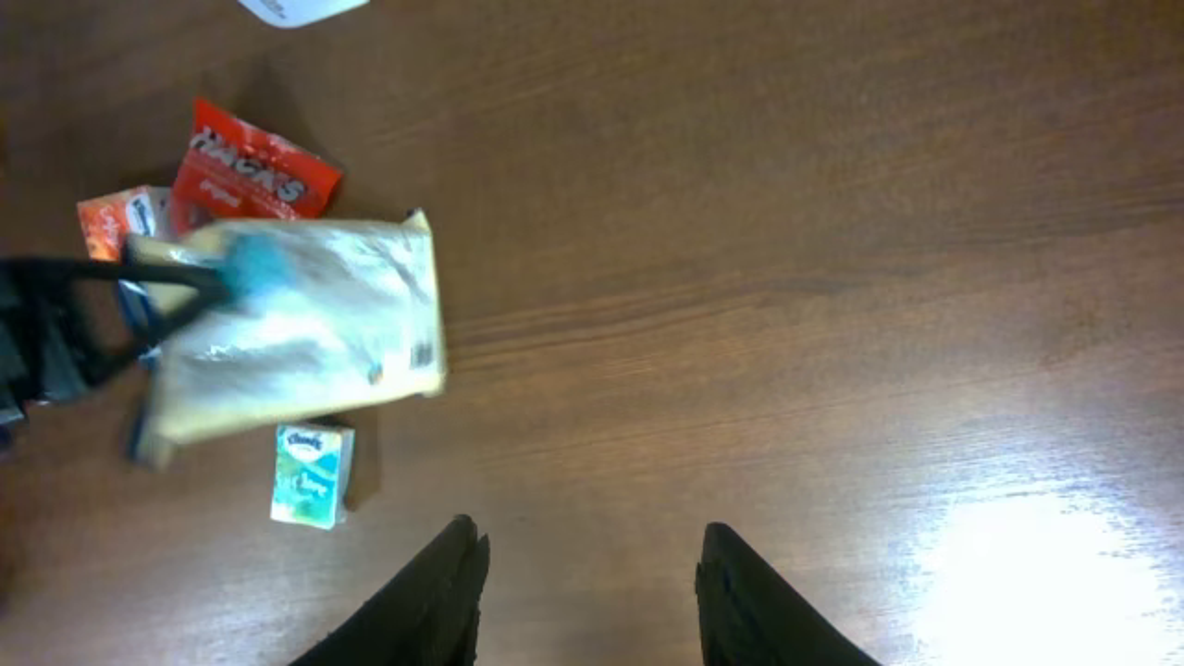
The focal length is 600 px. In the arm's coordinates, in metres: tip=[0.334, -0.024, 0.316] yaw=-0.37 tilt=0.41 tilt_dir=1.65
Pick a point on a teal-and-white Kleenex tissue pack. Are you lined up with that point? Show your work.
Teal-and-white Kleenex tissue pack: at (315, 450)
Going straight down, the gripper lands at: (675, 353)
Error right in the picture ≈ -0.262 m
Error up in the picture ≈ -0.077 m
Picture right, in the arm's axes = (cos(yaw), sin(yaw)) = (cos(-0.37), sin(-0.37)) = (0.932, -0.362)
Picture up, in the arm's axes = (-sin(yaw), cos(yaw)) = (0.362, 0.932)
Move = error right · picture right + error up · picture up = -0.262 · (0.932, -0.362) + (-0.077) · (0.362, 0.932) = (-0.272, 0.023) m
New position = tip + move = (0.334, -0.024) + (-0.272, 0.023) = (0.062, -0.001) m
Length of the move = √((-0.272)² + 0.023²) = 0.273 m
Lined up (within 0.02 m)? 0.273 ≥ 0.02, so no
